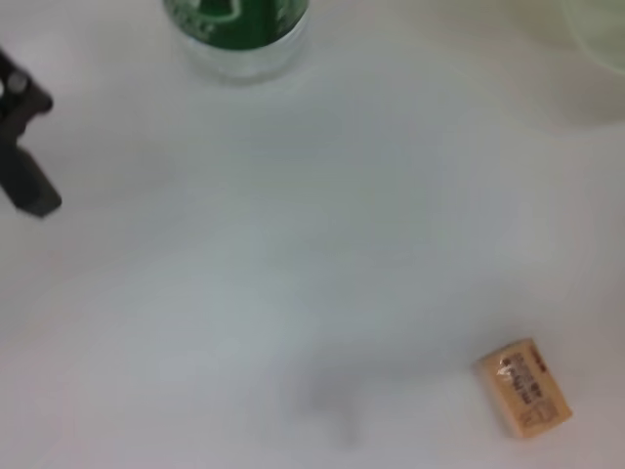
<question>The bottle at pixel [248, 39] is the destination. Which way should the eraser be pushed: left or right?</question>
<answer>left</answer>
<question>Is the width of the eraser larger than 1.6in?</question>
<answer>nope</answer>
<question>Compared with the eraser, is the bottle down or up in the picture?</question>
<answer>up</answer>
